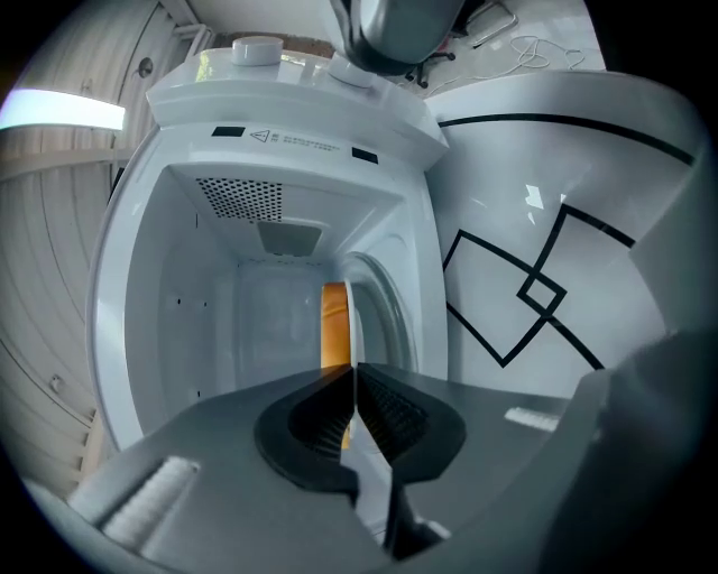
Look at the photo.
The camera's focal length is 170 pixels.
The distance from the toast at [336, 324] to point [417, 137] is 16.6 cm.
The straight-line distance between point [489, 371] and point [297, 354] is 30.2 cm.
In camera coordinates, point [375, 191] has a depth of 11.8 cm.
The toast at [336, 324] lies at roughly 12.6 cm from the camera.
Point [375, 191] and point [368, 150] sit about 3.9 cm from each other.
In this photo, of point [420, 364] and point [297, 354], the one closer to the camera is point [420, 364].
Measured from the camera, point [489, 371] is 11.2 cm away.
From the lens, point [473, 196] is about 11.8 cm away.
